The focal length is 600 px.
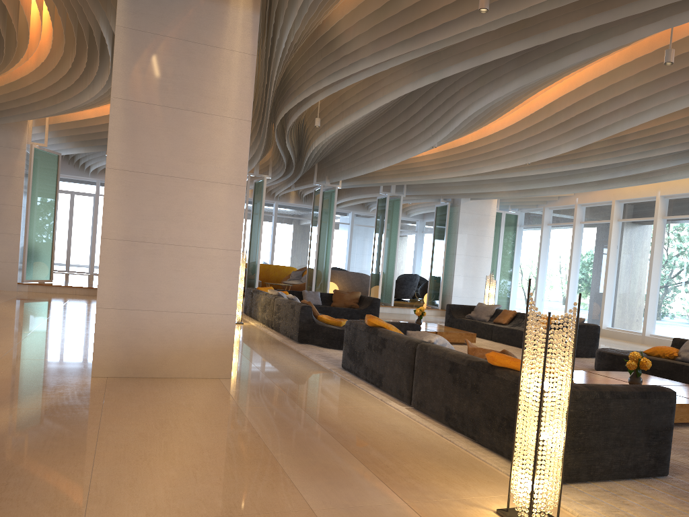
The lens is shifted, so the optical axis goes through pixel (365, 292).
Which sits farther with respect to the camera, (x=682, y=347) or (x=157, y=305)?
(x=682, y=347)

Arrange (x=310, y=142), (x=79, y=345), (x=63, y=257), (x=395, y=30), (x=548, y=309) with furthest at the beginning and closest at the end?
(x=63, y=257) → (x=548, y=309) → (x=310, y=142) → (x=79, y=345) → (x=395, y=30)

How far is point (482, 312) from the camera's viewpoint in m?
12.8

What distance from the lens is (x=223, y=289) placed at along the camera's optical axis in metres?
5.75

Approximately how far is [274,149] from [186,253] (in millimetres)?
9738

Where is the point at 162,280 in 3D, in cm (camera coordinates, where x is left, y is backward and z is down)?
(188, -554, -12)

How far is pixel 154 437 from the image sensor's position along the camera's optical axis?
3.77 metres

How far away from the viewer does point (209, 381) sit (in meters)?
5.63

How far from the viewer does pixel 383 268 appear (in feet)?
58.7

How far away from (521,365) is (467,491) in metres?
0.83

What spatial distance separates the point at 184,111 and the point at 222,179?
2.28 feet

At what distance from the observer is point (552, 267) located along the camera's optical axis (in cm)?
1764

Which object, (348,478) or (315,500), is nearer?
(315,500)

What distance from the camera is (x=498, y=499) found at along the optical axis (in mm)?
3220

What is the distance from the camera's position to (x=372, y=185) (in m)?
16.5

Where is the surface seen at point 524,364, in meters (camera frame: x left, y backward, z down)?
(-0.79, -2.95, 0.35)

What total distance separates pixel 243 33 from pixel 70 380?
11.6 feet

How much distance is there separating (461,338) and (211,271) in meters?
5.75

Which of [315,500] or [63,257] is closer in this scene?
[315,500]

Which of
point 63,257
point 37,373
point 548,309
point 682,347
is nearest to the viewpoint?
point 37,373

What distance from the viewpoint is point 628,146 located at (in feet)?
33.8

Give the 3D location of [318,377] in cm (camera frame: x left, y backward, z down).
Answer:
(49, -627, 89)

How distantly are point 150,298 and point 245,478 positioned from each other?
284cm
